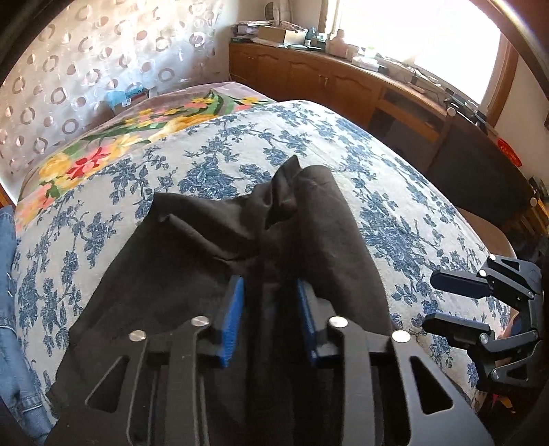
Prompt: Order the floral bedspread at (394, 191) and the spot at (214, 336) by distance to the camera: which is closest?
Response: spot at (214, 336)

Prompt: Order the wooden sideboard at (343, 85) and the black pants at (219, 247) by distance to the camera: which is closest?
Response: black pants

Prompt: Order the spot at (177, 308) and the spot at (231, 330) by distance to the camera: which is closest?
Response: spot at (231, 330)

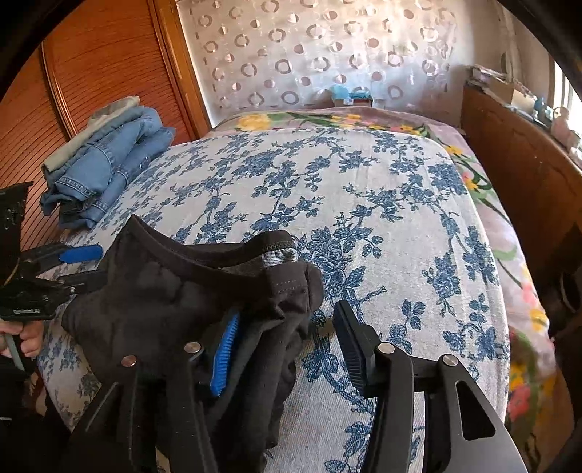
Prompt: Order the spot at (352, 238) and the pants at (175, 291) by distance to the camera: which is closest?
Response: pants at (175, 291)

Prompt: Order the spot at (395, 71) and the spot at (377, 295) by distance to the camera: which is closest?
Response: spot at (377, 295)

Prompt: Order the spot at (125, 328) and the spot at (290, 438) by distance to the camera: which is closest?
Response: spot at (290, 438)

